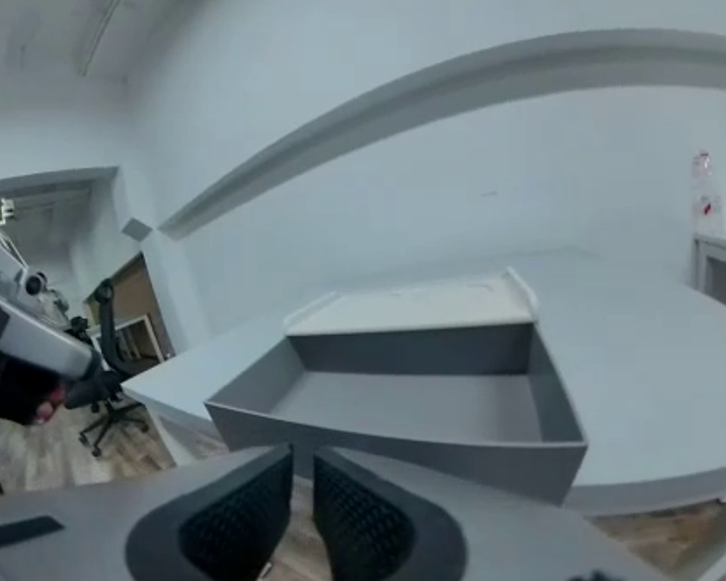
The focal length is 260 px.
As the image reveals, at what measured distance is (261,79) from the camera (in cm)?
108.4

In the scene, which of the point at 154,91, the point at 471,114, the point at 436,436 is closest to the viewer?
the point at 436,436

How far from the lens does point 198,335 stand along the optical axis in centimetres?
194.9

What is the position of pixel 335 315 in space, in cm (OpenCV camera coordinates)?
(-3.1, 2.8, 29.5)

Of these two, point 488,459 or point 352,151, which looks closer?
point 488,459

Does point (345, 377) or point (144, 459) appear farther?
point (144, 459)

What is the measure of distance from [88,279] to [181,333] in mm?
3652

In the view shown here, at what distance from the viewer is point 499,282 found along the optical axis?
28.7cm

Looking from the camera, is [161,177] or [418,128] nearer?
[418,128]

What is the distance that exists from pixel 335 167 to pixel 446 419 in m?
1.258

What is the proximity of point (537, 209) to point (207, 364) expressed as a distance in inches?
47.10

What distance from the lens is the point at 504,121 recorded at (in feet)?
3.034

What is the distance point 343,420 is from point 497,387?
13.0cm

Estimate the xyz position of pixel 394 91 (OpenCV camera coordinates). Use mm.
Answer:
(160, -803, 975)

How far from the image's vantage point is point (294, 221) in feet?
4.557

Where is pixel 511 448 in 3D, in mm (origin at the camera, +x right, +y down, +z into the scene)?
(63, 61, 93)

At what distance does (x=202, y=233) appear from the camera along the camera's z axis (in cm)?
171.3

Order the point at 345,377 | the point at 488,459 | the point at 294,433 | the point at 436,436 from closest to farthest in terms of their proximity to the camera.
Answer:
the point at 488,459
the point at 294,433
the point at 436,436
the point at 345,377

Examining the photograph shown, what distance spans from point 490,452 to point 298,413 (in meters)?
0.183

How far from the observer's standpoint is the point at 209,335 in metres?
2.011

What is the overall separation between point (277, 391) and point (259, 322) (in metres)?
0.477

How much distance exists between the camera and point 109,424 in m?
1.206

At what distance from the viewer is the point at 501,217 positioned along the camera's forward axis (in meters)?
1.028
